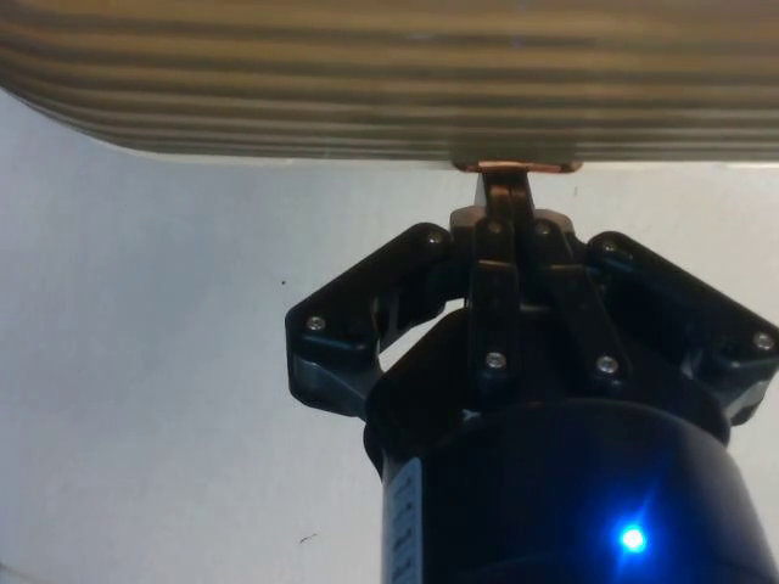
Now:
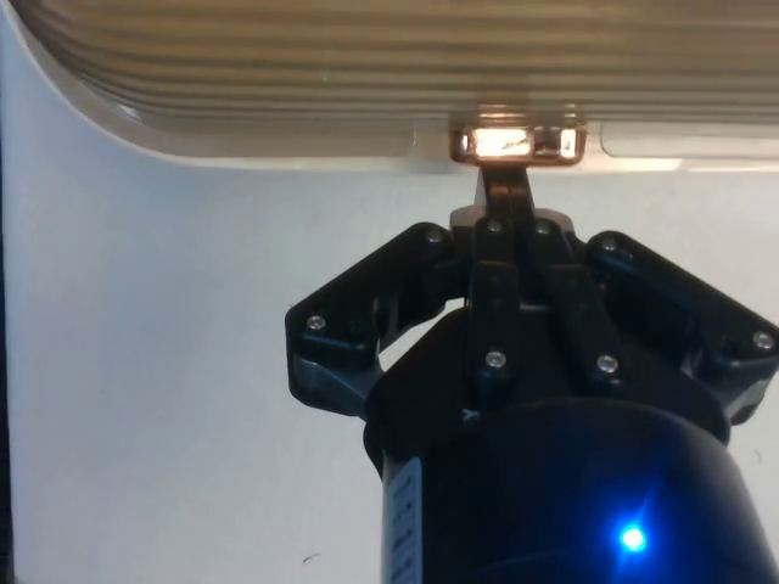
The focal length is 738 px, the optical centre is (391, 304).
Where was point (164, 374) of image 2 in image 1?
[145, 353]
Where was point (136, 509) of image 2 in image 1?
[121, 492]
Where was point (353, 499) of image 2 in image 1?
[352, 481]
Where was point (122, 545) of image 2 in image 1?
[108, 528]
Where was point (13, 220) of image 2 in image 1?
out of view
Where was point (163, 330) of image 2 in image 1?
[142, 307]
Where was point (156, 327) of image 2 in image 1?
[133, 304]
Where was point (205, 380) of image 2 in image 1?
[189, 360]
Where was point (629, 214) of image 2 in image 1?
[661, 180]
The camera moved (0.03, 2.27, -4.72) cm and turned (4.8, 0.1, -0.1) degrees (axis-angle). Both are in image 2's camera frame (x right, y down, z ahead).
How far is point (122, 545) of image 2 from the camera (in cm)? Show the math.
In image 1: (108, 528)
Lens distortion: small
Corrected for the turn = (108, 528) rotated by (-4.8, -0.1, 0.1) degrees = (98, 597)
Shift in y = 597 − 545 = 52 px
Pixels from centre = 597 − 304 = 293 px
Depth = (focal length × move down − pixels from centre × move ahead) ÷ shift = (738 × 2.27 − 293 × (-4.72)) ÷ 52 = (1675.26 − (-1382.96)) ÷ 52 = 3058.22 ÷ 52 = 58.8 cm
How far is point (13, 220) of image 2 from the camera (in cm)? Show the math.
In image 1: out of view, so can't triangulate
Depth by eye ≈ 46.7 cm
